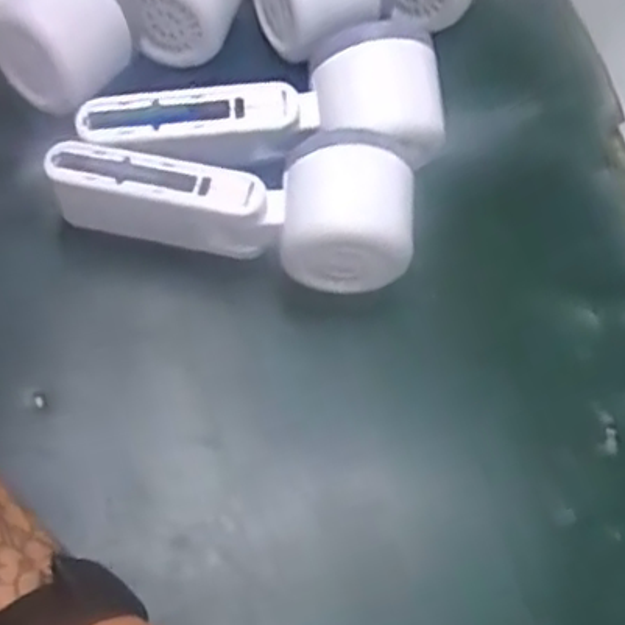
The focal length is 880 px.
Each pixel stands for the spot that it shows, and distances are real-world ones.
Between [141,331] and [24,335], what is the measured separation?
0.06 metres

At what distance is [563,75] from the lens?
47.9cm

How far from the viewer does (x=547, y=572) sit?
0.38 m

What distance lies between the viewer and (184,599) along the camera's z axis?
36.1cm

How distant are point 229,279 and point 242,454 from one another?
3.39 inches

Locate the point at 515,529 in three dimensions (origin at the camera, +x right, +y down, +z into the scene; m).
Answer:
(0.087, 0.094, 0.383)

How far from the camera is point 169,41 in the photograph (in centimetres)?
46.3

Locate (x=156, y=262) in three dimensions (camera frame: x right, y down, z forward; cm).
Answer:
(-7.5, -2.4, 42.5)

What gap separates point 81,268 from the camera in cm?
42.5

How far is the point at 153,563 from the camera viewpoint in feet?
1.20

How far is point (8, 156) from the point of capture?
431mm

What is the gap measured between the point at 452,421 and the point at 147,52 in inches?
9.53

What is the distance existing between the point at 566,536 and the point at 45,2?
0.34 meters

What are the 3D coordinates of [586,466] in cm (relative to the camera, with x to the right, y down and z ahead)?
(12.0, 6.9, 40.0)

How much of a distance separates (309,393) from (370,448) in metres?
0.04

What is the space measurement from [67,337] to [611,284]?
0.26 metres

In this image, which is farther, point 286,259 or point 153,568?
point 286,259

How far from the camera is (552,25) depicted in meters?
0.48

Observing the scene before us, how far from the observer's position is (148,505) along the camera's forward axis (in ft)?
1.23

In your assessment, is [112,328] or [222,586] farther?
[112,328]
